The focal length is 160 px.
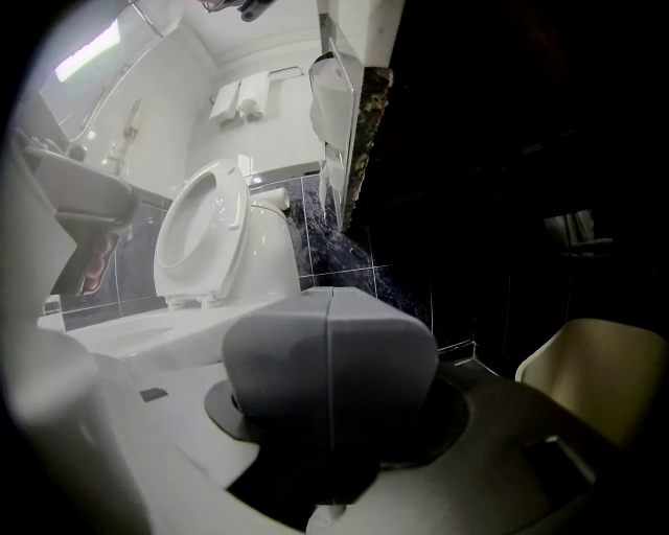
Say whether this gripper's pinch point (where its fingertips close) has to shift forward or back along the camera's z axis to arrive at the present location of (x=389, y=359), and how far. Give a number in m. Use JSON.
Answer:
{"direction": "back", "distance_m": 0.048}

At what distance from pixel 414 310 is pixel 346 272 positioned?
31.3 cm

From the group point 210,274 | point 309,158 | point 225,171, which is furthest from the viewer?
point 309,158

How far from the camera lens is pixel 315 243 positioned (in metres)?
0.584

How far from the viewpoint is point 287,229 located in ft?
1.845

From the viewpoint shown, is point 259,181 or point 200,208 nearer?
point 200,208

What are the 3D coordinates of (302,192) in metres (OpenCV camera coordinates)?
(-0.132, -0.309, 0.577)

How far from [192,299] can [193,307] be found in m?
0.028

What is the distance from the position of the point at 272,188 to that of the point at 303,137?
10.96 inches

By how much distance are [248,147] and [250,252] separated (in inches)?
24.16

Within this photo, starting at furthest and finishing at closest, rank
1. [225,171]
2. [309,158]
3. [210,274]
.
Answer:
[309,158] > [225,171] > [210,274]

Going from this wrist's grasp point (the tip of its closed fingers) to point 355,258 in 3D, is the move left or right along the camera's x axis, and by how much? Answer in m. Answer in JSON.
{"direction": "right", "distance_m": 0.080}

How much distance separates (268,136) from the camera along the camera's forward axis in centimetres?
56.8

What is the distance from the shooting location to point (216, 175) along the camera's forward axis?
34.4cm

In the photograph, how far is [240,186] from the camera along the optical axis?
0.331 meters

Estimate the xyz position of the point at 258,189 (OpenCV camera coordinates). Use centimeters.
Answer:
(-32.6, -34.2, 58.1)

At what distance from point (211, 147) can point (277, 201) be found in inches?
23.99

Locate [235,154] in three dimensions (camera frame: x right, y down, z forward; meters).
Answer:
(-0.479, -0.558, 0.574)

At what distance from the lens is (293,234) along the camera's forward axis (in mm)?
585

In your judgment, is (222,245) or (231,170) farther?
(231,170)

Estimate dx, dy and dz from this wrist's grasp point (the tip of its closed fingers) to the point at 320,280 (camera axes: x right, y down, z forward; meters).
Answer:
(-0.053, -0.016, 0.482)

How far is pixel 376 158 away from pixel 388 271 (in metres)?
0.461

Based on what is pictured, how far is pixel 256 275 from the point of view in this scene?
36.6 centimetres

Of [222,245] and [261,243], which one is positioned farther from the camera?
[261,243]

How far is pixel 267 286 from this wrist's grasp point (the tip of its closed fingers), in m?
0.329

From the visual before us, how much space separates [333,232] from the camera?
0.580m

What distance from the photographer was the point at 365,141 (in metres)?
0.130
